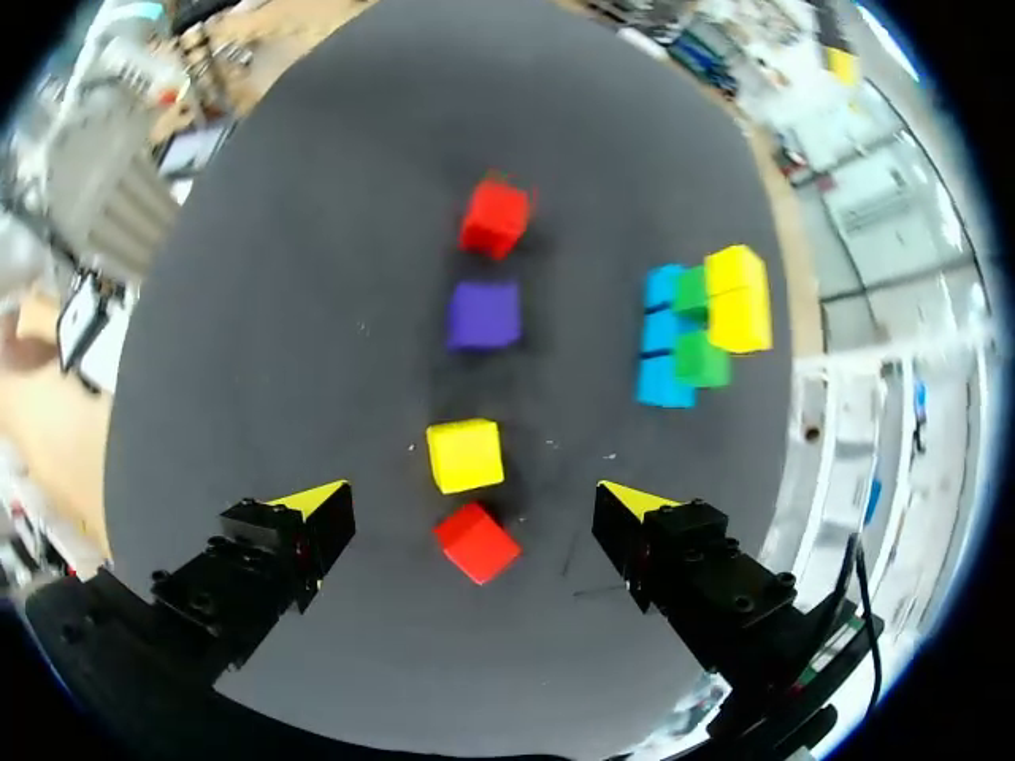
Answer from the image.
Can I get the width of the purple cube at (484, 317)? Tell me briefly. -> Around 34 mm, I'd say.
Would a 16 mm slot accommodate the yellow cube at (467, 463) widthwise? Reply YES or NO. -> NO
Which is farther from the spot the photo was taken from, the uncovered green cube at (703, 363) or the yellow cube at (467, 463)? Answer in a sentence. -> The uncovered green cube is deeper.
